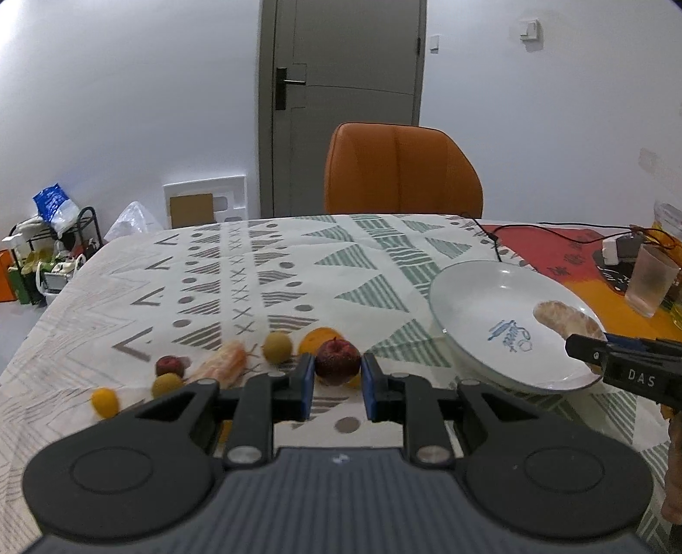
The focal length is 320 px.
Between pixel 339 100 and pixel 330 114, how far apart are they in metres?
0.09

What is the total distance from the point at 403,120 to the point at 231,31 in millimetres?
1056

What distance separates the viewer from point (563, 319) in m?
0.22

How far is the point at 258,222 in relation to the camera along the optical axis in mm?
530

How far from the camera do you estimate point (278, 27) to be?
4.055 feet

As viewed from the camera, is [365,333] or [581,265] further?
[581,265]

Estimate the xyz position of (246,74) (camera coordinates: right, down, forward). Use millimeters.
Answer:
(-470, -1016, 1330)

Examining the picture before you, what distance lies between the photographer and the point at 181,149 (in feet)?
4.68

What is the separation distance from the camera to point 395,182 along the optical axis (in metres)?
0.84

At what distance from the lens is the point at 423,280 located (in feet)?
1.28

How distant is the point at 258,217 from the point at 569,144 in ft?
4.96

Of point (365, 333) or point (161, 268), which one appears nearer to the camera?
point (365, 333)

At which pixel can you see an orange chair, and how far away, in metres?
(403, 173), 0.843 metres

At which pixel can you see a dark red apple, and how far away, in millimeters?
[337, 361], 142 millimeters

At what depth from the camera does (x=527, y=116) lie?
35.60 inches

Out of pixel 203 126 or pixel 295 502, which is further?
pixel 203 126

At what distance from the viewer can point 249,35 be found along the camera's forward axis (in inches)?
48.07

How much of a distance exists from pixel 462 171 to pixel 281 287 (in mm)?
701

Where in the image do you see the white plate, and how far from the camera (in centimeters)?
[468, 294], 34.1 centimeters

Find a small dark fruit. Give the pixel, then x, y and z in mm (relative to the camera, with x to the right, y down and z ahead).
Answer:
[168,365], at (-140, 71, 228)

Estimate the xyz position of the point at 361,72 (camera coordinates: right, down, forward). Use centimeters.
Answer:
(11.1, -108.3, 145.6)
